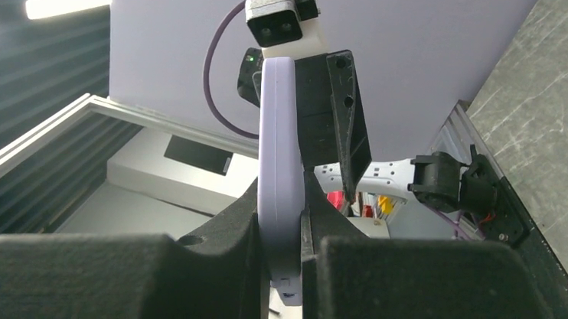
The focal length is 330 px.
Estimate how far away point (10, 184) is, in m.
2.402
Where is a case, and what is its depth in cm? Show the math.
Position in the image: (280, 144)
Edge pixels: (258, 180), (303, 180)
Apparent size = 303 - 258 = 45 px
True size ≈ 1.3 cm
Depth = focal length * true size / apparent size = 330 * 1.3 / 45 = 9.5 cm
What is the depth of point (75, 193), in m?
3.121
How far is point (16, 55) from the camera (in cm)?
211.7
